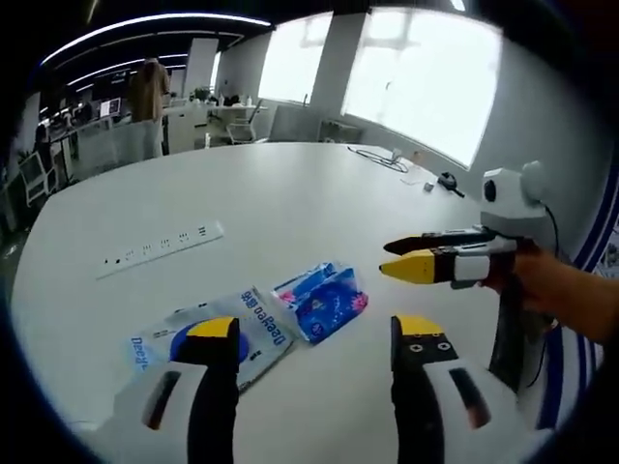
How far back from the lens is point x=440, y=348, in inches? Tell me briefly.
The estimated depth of point x=440, y=348 from the camera is 2.6 inches.
Please compare point x=346, y=72 and point x=255, y=191 and say which is nearer to the camera. Tell me briefly.
Comparing point x=346, y=72 and point x=255, y=191, the smaller distance from the camera belongs to point x=255, y=191.
Distance between point x=346, y=72 and point x=297, y=77 please
I need it in inches. Tell me briefly.
Taking depth into account, point x=346, y=72 and point x=297, y=77 are 43.5 inches apart.
